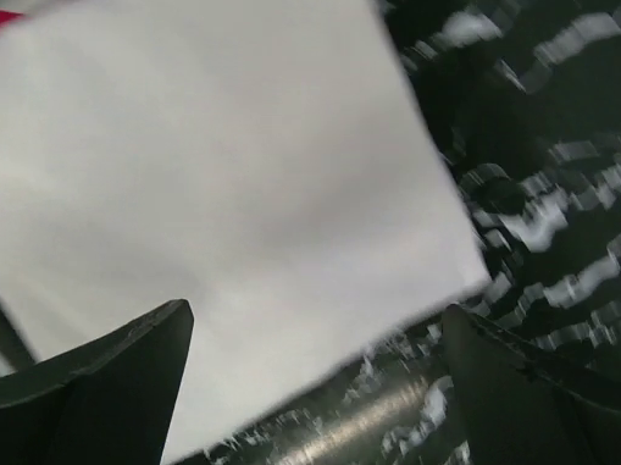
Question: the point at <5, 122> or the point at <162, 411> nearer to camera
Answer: the point at <162, 411>

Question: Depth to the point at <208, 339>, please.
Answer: 10.3 inches

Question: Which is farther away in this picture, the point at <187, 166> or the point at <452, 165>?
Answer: the point at <452, 165>

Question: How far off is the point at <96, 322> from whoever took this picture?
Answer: 10.1 inches

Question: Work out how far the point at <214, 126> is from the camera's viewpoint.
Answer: 9.5 inches

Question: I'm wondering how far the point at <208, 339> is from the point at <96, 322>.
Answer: 2.4 inches

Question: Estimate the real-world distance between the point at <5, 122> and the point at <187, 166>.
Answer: 3.4 inches

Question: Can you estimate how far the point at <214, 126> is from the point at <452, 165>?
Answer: 5.5 inches

